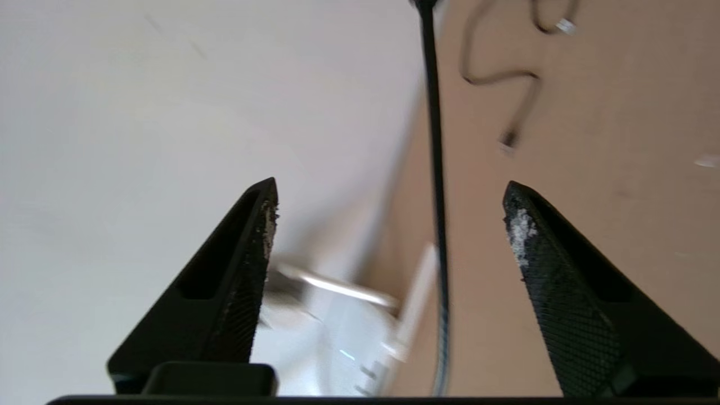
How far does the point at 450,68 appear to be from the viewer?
1.747 ft

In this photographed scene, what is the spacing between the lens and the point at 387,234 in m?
0.57

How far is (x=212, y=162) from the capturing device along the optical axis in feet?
1.43

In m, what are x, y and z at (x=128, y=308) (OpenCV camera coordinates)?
(-0.271, 0.119, 0.422)

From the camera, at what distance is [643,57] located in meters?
0.35

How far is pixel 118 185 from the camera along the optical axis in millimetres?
389

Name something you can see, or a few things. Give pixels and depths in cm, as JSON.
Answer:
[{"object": "router", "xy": [360, 338], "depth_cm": 52.3}]

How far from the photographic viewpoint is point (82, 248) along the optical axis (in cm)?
38.4

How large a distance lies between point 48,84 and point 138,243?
0.18 m

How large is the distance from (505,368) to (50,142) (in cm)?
51.6

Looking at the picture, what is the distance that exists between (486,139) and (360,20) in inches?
9.27

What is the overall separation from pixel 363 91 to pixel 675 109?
13.88 inches

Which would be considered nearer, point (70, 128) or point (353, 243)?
point (70, 128)

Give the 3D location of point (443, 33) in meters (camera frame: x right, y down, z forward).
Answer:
(0.127, -0.265, 0.557)

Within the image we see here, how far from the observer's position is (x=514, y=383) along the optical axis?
383 mm

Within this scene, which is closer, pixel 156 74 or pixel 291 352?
pixel 156 74

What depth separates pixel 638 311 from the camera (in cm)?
7.2
